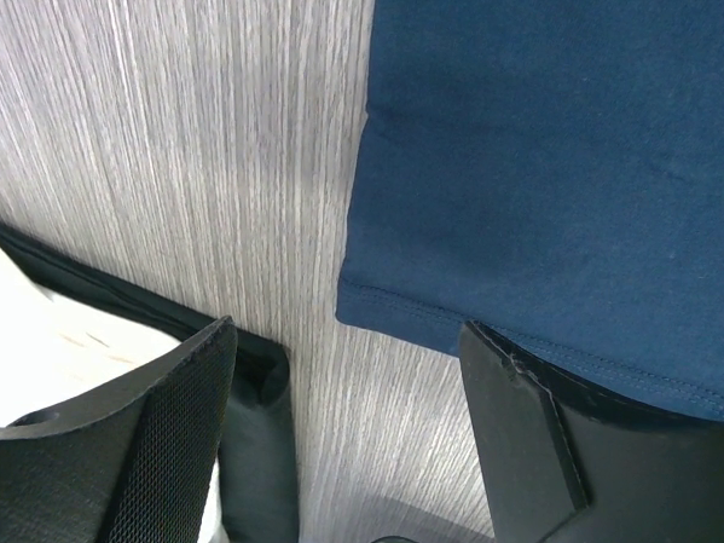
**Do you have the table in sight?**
Yes.

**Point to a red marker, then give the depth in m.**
Not in this picture.

